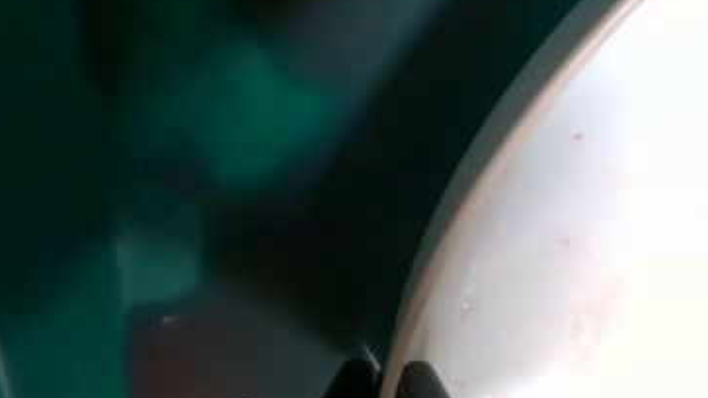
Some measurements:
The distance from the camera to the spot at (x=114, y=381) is 10.5 cm.
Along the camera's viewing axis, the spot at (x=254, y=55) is 7.6 cm out.
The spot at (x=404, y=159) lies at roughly 8.6 cm from the camera.
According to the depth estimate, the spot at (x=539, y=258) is 9.5 cm from the camera.
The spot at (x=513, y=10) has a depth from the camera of 7.6 cm.
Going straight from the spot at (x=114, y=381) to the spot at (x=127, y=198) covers 3.6 cm.
